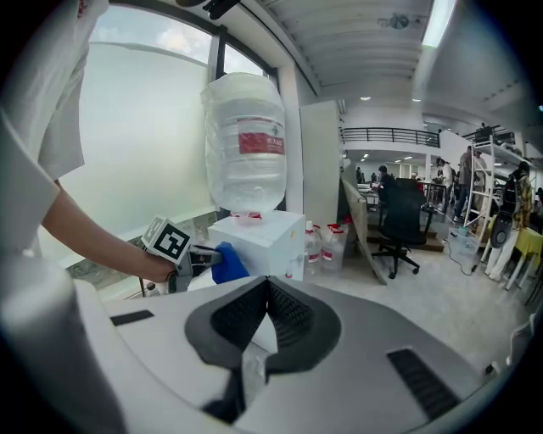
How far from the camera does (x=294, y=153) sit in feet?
4.712

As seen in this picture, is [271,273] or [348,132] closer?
[271,273]

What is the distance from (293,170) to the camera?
4.927 feet

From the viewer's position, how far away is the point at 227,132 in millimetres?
299

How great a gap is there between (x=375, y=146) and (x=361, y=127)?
1117mm

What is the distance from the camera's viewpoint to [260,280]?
0.097 meters

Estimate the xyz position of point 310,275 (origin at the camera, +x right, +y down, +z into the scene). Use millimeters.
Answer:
(423, 648, 1253)

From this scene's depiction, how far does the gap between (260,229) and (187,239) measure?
218 mm

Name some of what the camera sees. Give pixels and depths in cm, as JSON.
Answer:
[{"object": "cloth", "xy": [226, 263], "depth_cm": 30.7}]

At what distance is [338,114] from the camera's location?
3.759 ft

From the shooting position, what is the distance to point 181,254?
207 mm

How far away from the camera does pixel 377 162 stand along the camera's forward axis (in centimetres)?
482.6

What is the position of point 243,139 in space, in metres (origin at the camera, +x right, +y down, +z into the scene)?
(-0.069, -0.199, 0.306)

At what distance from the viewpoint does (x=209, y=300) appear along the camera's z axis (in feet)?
0.211

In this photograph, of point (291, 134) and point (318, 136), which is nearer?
point (318, 136)

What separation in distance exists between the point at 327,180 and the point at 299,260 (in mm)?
1088

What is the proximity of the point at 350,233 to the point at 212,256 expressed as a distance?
1461 mm

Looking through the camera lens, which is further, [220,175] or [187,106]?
[187,106]
